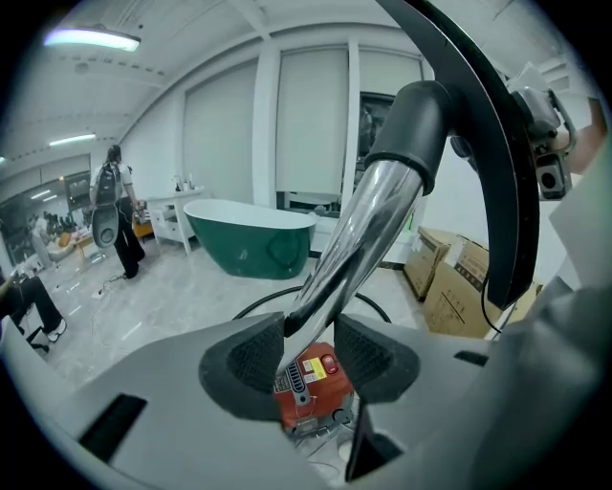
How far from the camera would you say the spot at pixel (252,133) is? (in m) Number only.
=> 1.32
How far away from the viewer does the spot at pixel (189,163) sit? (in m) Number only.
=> 1.77
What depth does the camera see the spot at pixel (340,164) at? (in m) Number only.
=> 1.44
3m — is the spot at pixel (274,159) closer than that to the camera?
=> Yes
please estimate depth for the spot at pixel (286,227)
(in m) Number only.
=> 1.45
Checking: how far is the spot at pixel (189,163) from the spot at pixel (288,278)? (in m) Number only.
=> 2.41
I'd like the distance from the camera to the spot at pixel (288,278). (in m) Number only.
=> 1.32
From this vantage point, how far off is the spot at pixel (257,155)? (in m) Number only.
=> 1.41
